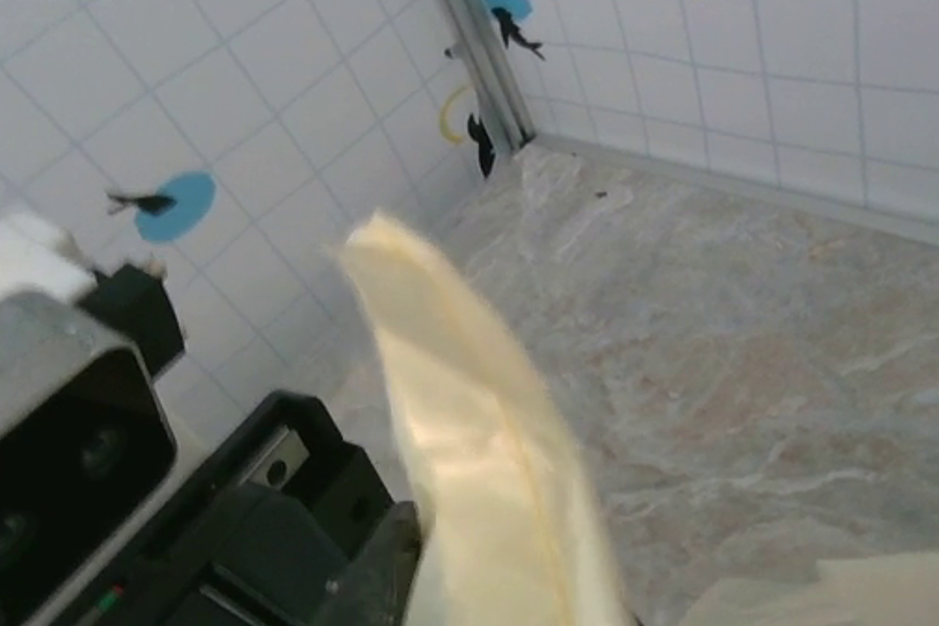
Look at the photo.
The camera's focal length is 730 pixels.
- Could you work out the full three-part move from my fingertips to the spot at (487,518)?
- 0.1 cm to the right, then 1.6 cm up, then 1.3 cm back
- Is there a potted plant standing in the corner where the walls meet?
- No, there isn't.
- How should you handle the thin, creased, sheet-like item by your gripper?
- Gently, so it doesn't tear.
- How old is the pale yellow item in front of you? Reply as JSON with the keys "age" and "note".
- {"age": null, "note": "The photo doesn't show how old it is."}
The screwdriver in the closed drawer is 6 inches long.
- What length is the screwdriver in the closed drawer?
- 6 inches.
